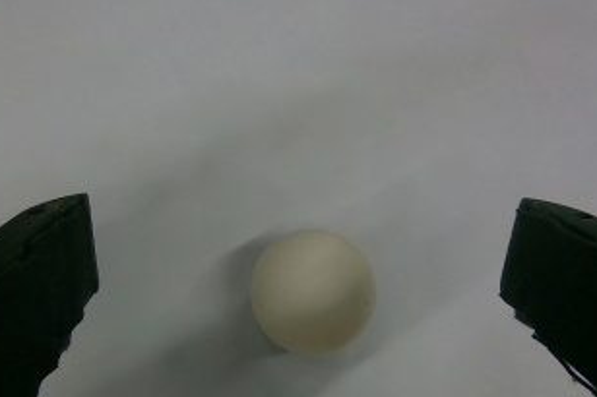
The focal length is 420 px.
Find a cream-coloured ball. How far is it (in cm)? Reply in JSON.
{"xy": [326, 287], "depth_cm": 12.1}
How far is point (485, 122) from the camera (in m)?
0.19
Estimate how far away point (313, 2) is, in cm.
21.0
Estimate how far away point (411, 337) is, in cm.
15.0
